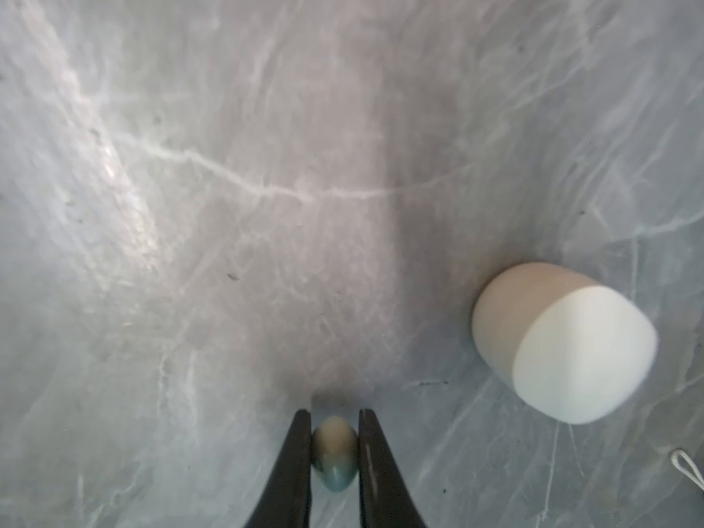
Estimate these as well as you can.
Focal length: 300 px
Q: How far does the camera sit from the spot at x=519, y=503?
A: 0.165 metres
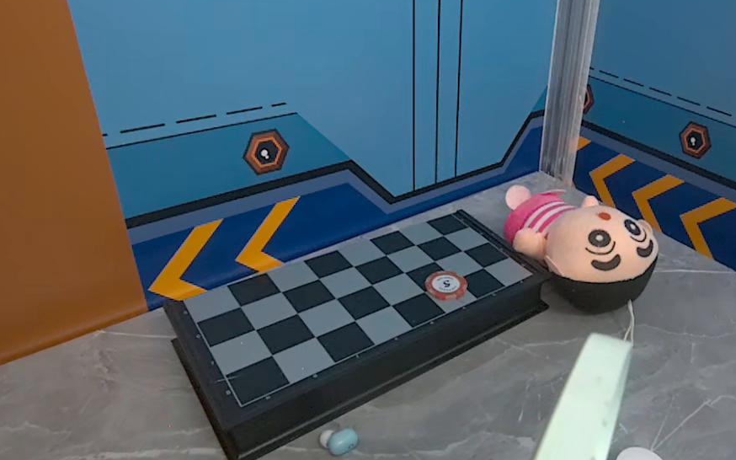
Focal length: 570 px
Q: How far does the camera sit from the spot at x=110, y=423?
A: 0.493 metres
